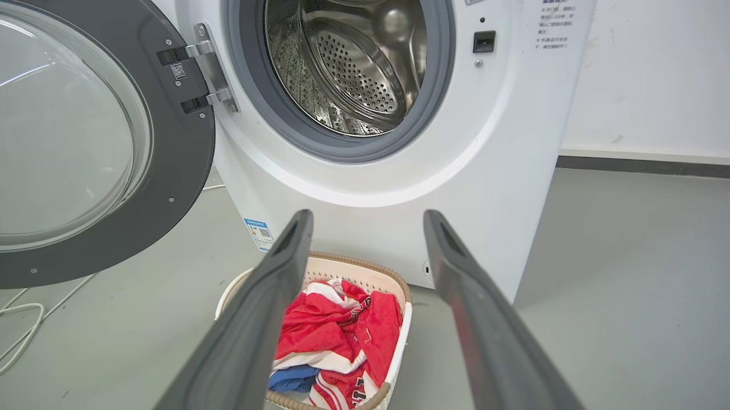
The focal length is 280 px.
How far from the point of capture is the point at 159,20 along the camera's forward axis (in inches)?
14.91

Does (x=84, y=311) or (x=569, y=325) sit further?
(x=84, y=311)

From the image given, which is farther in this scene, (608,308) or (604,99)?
(604,99)

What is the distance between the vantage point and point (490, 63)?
0.32m

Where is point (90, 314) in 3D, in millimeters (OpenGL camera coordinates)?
(-705, -295, -699)

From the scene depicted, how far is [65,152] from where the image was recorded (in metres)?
0.37

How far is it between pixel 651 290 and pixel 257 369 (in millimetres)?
773

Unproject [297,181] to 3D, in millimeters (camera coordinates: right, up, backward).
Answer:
(-124, 39, -543)

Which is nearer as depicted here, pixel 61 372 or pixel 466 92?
pixel 466 92

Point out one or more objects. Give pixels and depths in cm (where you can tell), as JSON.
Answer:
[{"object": "white washing machine", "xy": [370, 182], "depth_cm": 48.4}, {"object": "washing machine door", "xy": [176, 171], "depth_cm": 46.5}, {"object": "steel drum", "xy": [353, 69], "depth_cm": 75.2}, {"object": "pale cable", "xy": [43, 314]}]

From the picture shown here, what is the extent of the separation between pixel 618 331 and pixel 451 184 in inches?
16.81

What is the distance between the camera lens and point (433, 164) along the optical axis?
1.377 ft

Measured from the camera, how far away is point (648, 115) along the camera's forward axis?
2.405 ft

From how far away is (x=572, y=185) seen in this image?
0.82 m

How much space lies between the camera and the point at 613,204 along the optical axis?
0.74 m

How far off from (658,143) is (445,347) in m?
0.85

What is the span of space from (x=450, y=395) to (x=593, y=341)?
0.28m

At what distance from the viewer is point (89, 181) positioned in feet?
1.29
